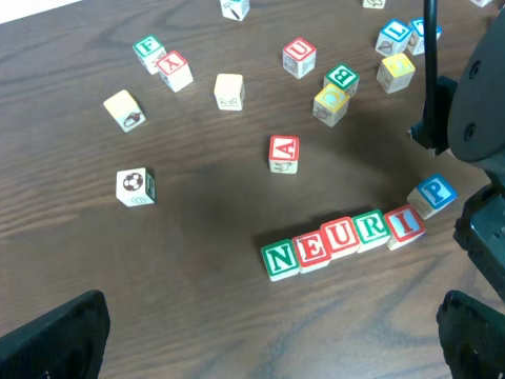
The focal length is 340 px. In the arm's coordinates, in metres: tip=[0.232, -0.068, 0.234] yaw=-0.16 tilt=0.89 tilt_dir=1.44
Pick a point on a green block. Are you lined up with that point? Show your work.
Green block: at (280, 258)
Going straight down, the gripper lands at: (277, 336)
Offset right in the image ~ 0.003 m
Offset up in the image ~ 0.065 m
Image right, in the arm's axes = (cos(yaw), sin(yaw)) = (cos(-0.16), sin(-0.16)) = (0.987, -0.159)
Image up, in the arm's axes = (-sin(yaw), cos(yaw)) = (0.159, 0.987)
Move = offset right * image right + offset up * image up = 0.003 * (0.987, -0.159) + 0.065 * (0.159, 0.987) = (0.013, 0.064) m
Goal = tip + move = (0.232, -0.068) + (0.013, 0.064) = (0.245, -0.004) m
Distance to move = sqrt(0.013**2 + 0.064**2) = 0.065 m
Lined up (within 0.02 m)? 0.065 >= 0.02, so no
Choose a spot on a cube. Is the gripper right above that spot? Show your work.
Cube: at (135, 183)
Going straight down, the gripper lands at: (277, 336)
Offset right in the image ~ -0.145 m
Offset up in the image ~ 0.142 m
Image right, in the arm's axes = (cos(yaw), sin(yaw)) = (cos(-0.16), sin(-0.16)) = (0.987, -0.159)
Image up, in the arm's axes = (-sin(yaw), cos(yaw)) = (0.159, 0.987)
Move = offset right * image right + offset up * image up = -0.145 * (0.987, -0.159) + 0.142 * (0.159, 0.987) = (-0.121, 0.163) m
Goal = tip + move = (0.232, -0.068) + (-0.121, 0.163) = (0.111, 0.095) m
Distance to move = sqrt((-0.121)**2 + 0.163**2) = 0.203 m
Lined up (within 0.02 m)? 0.203 >= 0.02, so no
